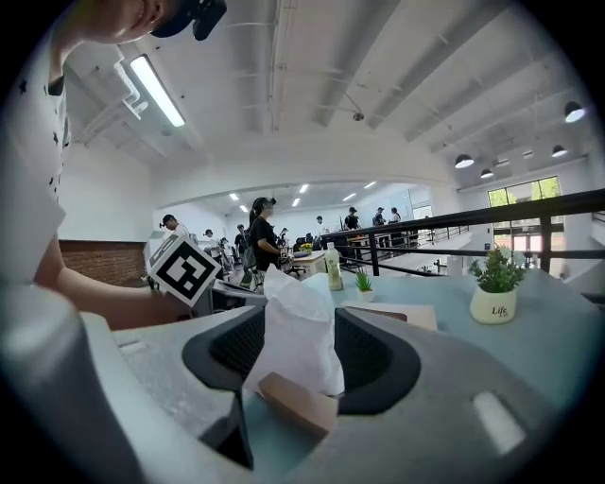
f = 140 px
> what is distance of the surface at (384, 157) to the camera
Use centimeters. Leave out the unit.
325
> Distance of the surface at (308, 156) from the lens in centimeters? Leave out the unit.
288
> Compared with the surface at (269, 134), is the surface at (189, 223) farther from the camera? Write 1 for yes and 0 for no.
1
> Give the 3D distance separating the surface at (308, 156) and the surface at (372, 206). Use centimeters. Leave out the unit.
351
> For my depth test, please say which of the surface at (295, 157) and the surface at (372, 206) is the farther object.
surface at (372, 206)
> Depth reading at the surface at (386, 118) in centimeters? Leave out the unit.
272
